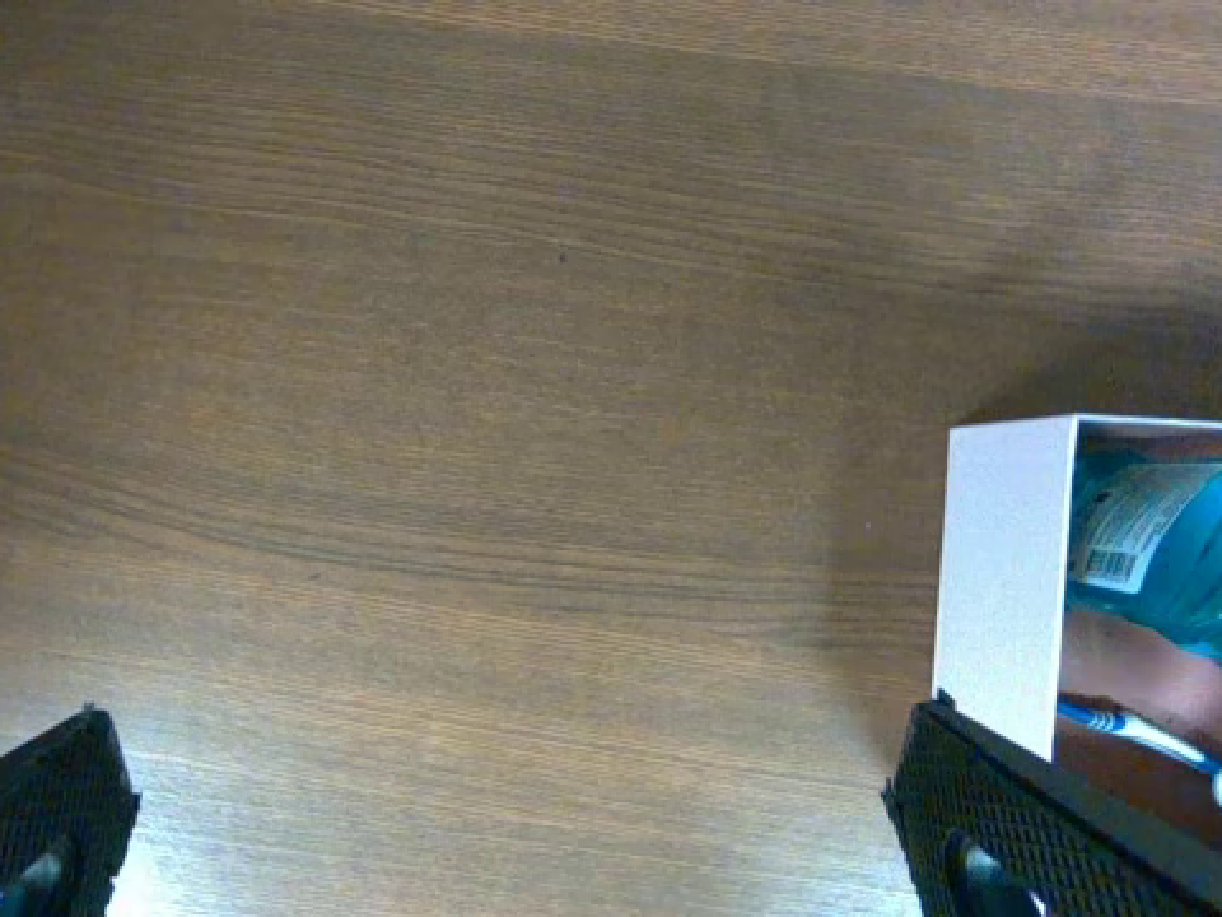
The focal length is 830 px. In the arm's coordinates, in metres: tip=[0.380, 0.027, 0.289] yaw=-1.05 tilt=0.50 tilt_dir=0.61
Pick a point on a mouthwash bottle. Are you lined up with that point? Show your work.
Mouthwash bottle: at (1197, 561)
Spot straight below the gripper: (550, 560)
Offset right in the picture ~ 0.215 m
Offset up in the picture ~ 0.011 m
Picture right, in the arm's axes = (cos(yaw), sin(yaw)) = (cos(-1.05), sin(-1.05)) = (0.498, -0.867)
Picture up, in the arm's axes = (-sin(yaw), cos(yaw)) = (0.867, 0.498)
Move = offset right * picture right + offset up * picture up = 0.215 * (0.498, -0.867) + 0.011 * (0.867, 0.498) = (0.117, -0.181) m
New position = tip + move = (0.380, 0.027) + (0.117, -0.181) = (0.497, -0.154) m
Distance to move = sqrt(0.117**2 + (-0.181)**2) = 0.216 m
Lined up (within 0.02 m)? 0.216 >= 0.02, so no
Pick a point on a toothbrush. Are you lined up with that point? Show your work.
Toothbrush: at (1118, 724)
Spot straight below the gripper: (550, 560)
Offset right in the picture ~ 0.261 m
Offset up in the picture ~ -0.073 m
Picture right, in the arm's axes = (cos(yaw), sin(yaw)) = (cos(-1.05), sin(-1.05)) = (0.498, -0.867)
Picture up, in the arm's axes = (-sin(yaw), cos(yaw)) = (0.867, 0.498)
Move = offset right * picture right + offset up * picture up = 0.261 * (0.498, -0.867) + (-0.073) * (0.867, 0.498) = (0.067, -0.263) m
New position = tip + move = (0.380, 0.027) + (0.067, -0.263) = (0.447, -0.236) m
Distance to move = sqrt(0.067**2 + (-0.263)**2) = 0.271 m
Lined up (within 0.02 m)? 0.271 >= 0.02, so no
